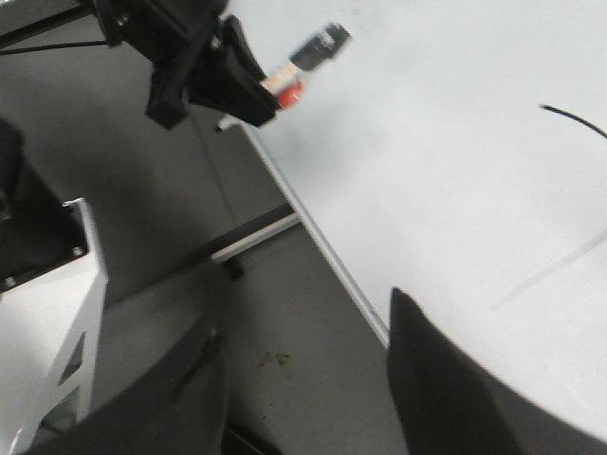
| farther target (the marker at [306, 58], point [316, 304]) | Point [316, 304]. |
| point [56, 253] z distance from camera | 48 centimetres. |
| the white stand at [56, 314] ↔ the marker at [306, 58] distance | 36 centimetres. |
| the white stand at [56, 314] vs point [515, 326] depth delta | 11 centimetres. |
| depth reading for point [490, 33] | 38 centimetres. |
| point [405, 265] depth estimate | 46 centimetres. |
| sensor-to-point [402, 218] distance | 46 centimetres. |
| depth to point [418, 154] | 44 centimetres. |
